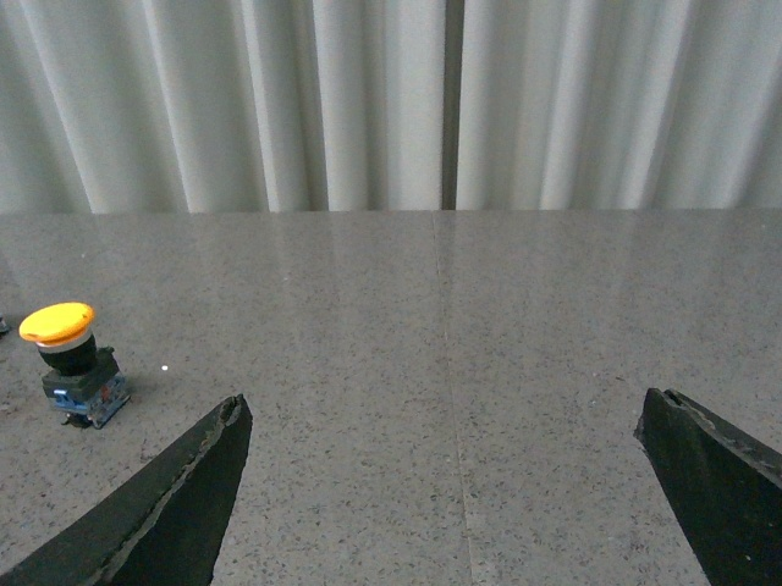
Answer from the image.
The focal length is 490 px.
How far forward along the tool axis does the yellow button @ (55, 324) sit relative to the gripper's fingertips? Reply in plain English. Along where the gripper points, the separation between its tips and the yellow button @ (55, 324) is 16 cm.
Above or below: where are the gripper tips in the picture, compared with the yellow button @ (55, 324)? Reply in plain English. The gripper tips appear below the yellow button @ (55, 324) in the picture.
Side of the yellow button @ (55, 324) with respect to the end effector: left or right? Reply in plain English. With respect to the fingers, the yellow button @ (55, 324) is located on the left.
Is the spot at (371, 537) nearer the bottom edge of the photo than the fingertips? Yes.
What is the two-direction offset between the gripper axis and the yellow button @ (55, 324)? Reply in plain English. The alignment correction needed for the yellow button @ (55, 324) in gripper coordinates is 21 cm left and 8 cm down.
